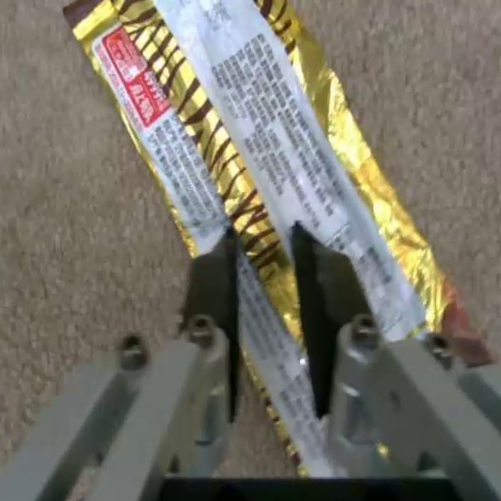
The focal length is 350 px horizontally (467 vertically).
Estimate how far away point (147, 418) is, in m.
0.06
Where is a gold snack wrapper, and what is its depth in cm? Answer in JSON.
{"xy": [229, 97], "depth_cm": 12.5}
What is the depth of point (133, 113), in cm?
13.1
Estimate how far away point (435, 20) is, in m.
0.13
